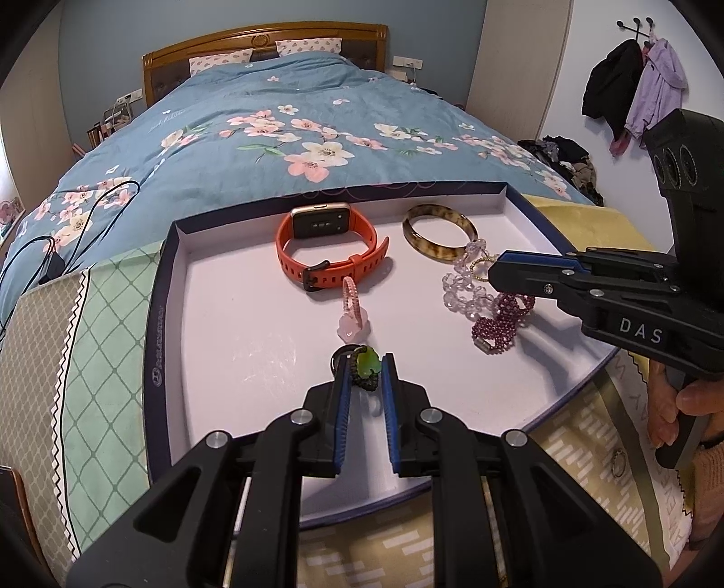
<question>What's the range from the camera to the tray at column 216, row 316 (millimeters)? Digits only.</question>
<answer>149</answer>
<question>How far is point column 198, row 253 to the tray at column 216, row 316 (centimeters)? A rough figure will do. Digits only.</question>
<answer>6</answer>
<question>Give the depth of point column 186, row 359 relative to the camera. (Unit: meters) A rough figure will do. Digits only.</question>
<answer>0.13</answer>
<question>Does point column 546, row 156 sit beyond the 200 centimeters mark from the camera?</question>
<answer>No</answer>
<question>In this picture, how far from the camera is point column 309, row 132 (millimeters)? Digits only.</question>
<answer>500</answer>
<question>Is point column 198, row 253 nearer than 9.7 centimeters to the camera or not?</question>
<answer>No</answer>
